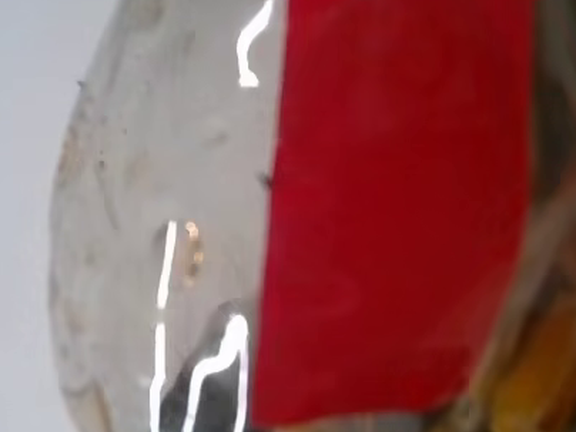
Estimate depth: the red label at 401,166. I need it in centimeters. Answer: 16.7 cm
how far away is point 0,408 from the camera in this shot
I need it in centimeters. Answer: 31.5 cm
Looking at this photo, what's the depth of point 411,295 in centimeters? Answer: 15.8 cm
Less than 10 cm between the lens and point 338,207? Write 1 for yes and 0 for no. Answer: 0
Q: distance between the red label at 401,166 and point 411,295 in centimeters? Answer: 3.8 cm
